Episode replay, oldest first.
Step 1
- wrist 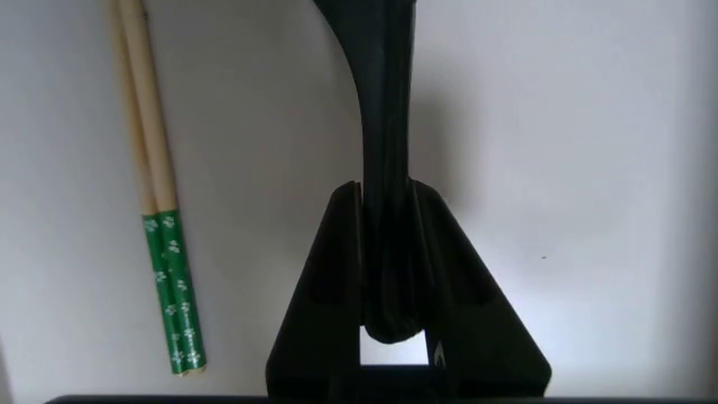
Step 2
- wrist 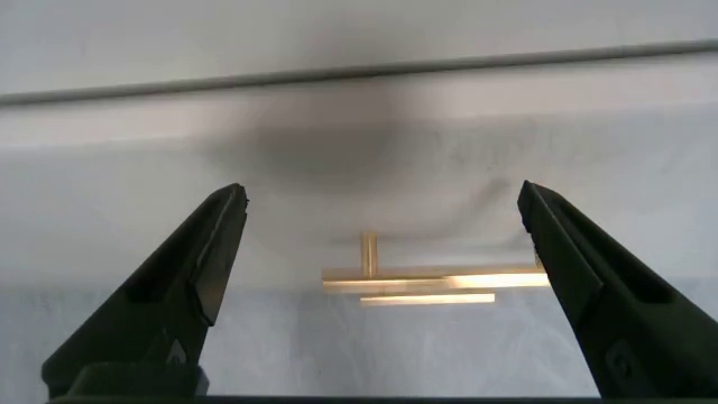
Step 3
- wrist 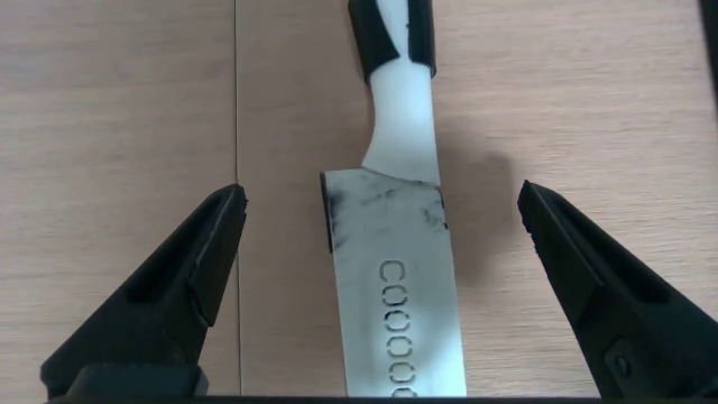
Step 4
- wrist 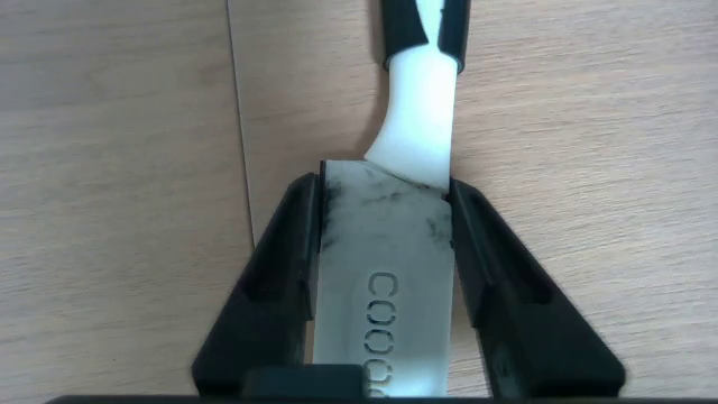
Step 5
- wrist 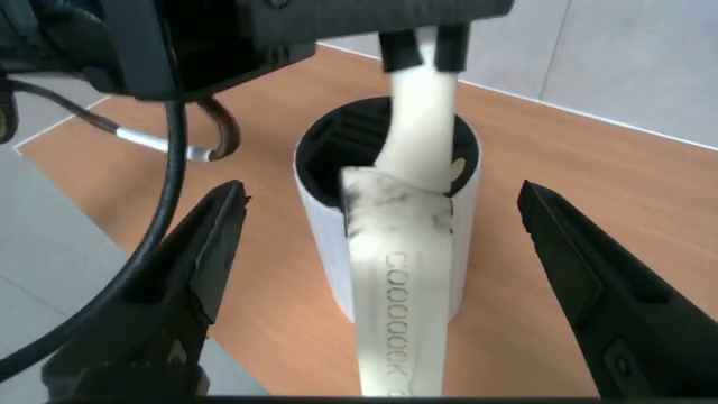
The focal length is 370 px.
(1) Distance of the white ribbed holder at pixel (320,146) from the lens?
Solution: 304 millimetres
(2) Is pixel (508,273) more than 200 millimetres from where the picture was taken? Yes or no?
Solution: yes
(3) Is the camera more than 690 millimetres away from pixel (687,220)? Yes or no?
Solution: no
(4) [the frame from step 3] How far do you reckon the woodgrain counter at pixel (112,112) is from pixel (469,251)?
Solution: 177 millimetres
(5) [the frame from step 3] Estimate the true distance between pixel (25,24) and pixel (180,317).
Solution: 198 millimetres
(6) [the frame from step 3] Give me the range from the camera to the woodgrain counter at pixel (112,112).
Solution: 173 millimetres
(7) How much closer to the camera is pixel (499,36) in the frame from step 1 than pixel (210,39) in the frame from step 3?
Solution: 37 millimetres
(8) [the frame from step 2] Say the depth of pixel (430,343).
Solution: 612 millimetres
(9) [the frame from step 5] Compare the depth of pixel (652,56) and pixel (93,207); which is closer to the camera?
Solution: pixel (652,56)
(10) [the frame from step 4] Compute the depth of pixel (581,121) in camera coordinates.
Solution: 148 millimetres
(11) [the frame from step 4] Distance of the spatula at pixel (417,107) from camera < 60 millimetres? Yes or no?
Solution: no
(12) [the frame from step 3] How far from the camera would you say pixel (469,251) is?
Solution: 159 millimetres
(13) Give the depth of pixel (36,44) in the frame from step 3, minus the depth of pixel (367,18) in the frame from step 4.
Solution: 31 millimetres
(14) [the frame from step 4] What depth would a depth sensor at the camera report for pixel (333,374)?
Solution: 60 millimetres
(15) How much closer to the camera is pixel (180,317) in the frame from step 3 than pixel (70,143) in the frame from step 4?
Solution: 68 millimetres
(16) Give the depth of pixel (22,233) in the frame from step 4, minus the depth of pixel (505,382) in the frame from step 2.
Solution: -442 millimetres
